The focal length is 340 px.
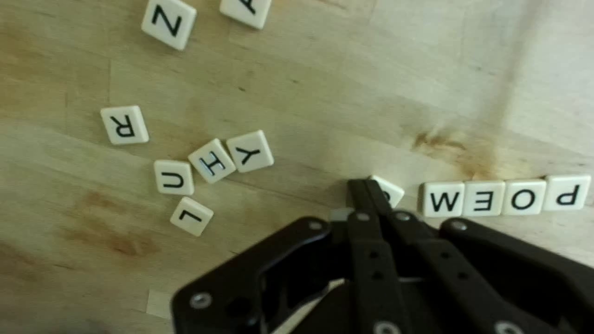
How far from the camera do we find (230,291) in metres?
0.089

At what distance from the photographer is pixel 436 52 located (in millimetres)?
144

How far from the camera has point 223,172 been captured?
173mm

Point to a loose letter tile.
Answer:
(390, 190)

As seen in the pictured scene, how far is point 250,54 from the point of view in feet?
0.496

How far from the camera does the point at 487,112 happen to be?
0.153 m

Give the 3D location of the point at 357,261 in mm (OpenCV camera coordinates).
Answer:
(16, 26, 94)

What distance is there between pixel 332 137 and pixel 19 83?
0.508ft

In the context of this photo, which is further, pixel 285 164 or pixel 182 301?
pixel 285 164

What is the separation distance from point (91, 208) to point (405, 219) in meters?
0.174

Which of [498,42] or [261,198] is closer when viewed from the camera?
[498,42]

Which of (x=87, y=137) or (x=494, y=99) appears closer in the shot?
(x=494, y=99)

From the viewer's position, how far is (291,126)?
6.47 inches

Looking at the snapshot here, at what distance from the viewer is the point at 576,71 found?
0.470 ft

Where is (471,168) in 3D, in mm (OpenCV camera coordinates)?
(84, 0, 166)

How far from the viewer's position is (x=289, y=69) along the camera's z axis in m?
0.153

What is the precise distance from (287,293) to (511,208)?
12.3 centimetres

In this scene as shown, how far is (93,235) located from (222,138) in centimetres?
10.7
